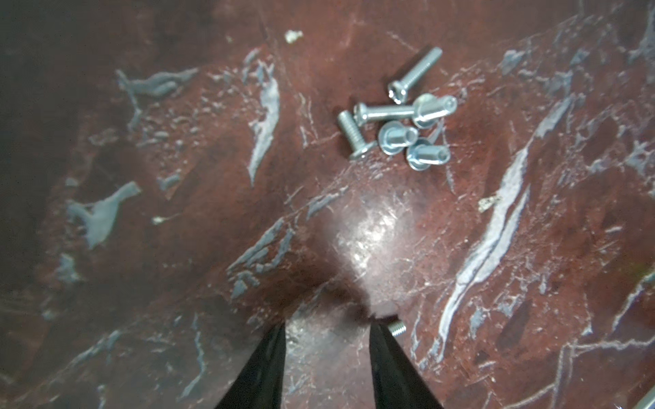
Q1. In this wrist-cam shot, is the stray screw at pixel (367, 114) on the left or the right side of the fingers?
A1. right

Q2. Is the small silvery metal screw at pixel (399, 87) located at the right of the gripper, in this picture?
A2. Yes.

Q3. quick one: wrist camera frame, up or down for the fingers to point at the small silvery metal screw at pixel (399, 87)
A3. up

